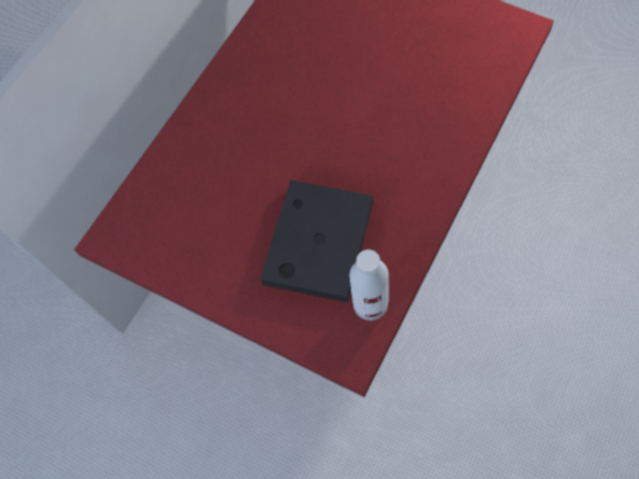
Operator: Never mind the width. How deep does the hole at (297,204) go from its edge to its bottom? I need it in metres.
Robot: 0.005
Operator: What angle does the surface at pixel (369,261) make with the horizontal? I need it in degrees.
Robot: 0
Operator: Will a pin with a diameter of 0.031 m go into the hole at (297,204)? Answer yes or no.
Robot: no
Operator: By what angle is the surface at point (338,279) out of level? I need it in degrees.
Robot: 0
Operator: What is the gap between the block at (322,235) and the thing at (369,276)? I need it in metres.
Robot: 0.007
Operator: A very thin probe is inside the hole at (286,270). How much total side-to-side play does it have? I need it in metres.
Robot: 0.025
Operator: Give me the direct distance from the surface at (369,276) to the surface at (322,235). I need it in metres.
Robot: 0.184
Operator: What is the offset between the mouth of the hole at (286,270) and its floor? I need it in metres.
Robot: 0.008
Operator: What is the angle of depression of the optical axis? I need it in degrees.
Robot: 65
